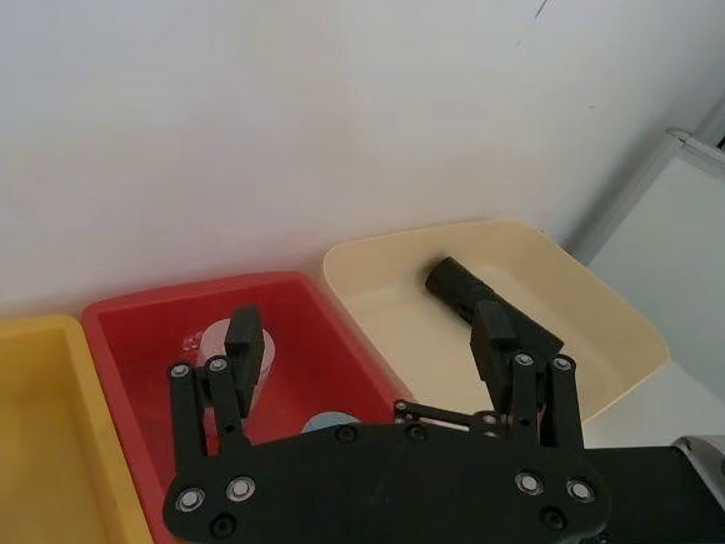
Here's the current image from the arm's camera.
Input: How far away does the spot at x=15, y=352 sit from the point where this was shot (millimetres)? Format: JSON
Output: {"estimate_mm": 304}
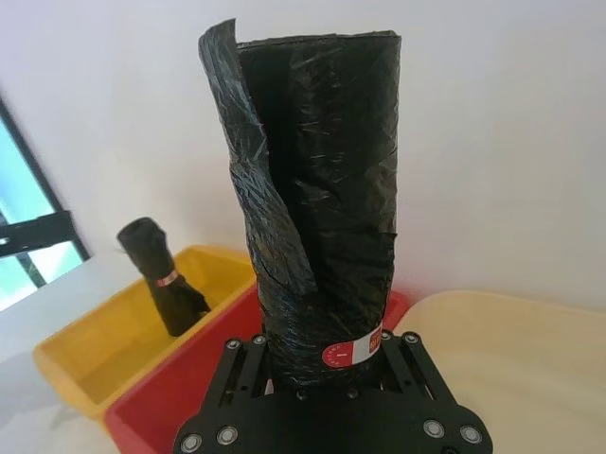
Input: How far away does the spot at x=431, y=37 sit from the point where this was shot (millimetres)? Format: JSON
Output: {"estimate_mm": 271}
